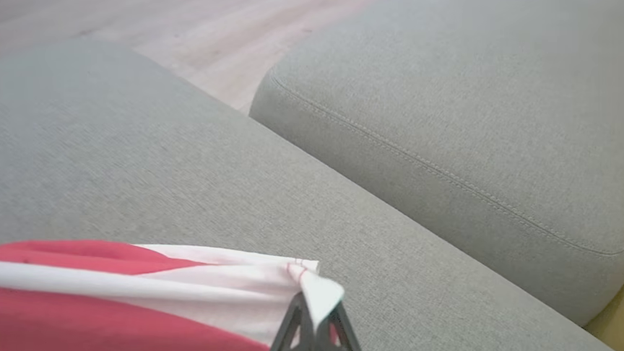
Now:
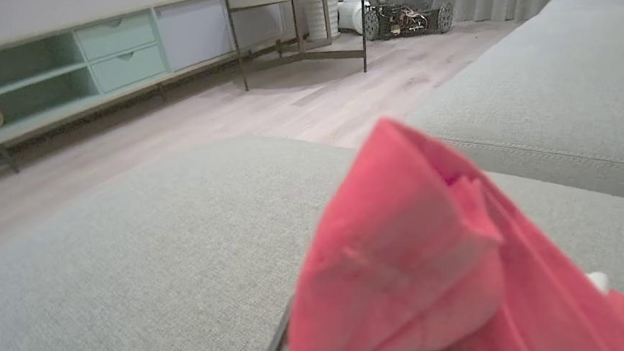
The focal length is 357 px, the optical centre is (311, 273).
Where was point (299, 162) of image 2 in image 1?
[113, 111]
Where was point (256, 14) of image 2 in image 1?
out of view
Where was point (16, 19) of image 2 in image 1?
out of view
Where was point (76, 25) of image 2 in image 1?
out of view
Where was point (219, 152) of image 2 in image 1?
[41, 71]
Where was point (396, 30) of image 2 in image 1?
out of view
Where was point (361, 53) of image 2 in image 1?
out of view
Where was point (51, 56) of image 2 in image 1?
out of view
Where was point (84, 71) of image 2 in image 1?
out of view
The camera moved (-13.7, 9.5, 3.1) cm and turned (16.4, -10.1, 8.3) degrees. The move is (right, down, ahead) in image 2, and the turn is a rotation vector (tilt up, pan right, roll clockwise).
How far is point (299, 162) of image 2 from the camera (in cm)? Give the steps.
In image 1: (113, 111)
Lens distortion: small
Corrected for the turn = (113, 111) rotated by (-16.4, 10.1, -8.3) degrees = (188, 251)
Shift in x = 188 - 299 = -111 px
Pixels from centre = 188 - 311 = -123 px
Depth = (focal length · move right - pixels from centre · move ahead) / shift = (357 · (-13.7) - (-123) · 3.1) / (-111) = (-4890.9 - (-381.3)) / (-111) = -4509.6 / (-111) = 40.6 cm
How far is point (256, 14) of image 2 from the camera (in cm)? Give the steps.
In image 1: out of view, so can't triangulate
Depth ≈ 239.7 cm
